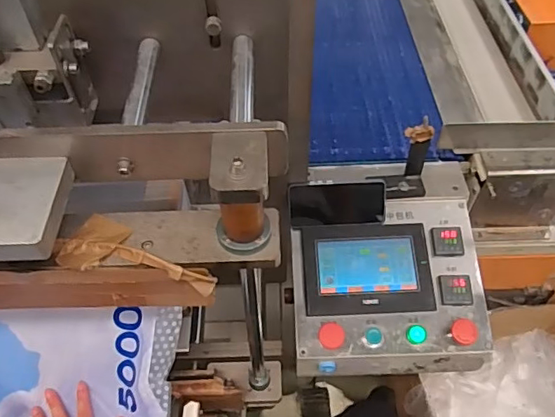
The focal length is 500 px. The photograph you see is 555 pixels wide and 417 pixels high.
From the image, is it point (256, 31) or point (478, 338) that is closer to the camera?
point (256, 31)

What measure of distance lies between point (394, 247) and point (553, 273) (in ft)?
1.562

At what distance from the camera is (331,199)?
4.839 ft

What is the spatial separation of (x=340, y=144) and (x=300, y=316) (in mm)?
350

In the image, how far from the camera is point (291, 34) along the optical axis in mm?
609

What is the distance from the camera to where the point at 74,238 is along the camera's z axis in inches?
19.30

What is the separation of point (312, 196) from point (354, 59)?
457mm

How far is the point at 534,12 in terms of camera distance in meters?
1.144

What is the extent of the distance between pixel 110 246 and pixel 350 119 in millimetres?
646

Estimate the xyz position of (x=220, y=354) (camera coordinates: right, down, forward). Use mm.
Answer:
(-100, 254, 878)

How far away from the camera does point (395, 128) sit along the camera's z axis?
0.989 meters

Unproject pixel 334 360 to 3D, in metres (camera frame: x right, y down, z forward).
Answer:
(0.089, 0.237, 0.784)

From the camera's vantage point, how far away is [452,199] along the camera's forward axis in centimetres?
87.7

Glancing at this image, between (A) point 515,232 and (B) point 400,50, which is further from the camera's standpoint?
(B) point 400,50

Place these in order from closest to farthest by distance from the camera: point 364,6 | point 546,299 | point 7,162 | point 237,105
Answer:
1. point 7,162
2. point 237,105
3. point 546,299
4. point 364,6

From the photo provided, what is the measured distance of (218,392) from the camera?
75.1cm

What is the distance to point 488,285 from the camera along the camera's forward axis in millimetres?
1095

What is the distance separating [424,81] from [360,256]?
464 millimetres

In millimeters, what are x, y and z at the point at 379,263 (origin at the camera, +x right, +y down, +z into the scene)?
(168, 91, 827)

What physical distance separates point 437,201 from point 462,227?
60mm

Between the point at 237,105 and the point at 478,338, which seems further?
the point at 478,338

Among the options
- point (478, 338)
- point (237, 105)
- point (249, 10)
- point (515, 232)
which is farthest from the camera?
point (515, 232)

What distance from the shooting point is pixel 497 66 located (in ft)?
3.612
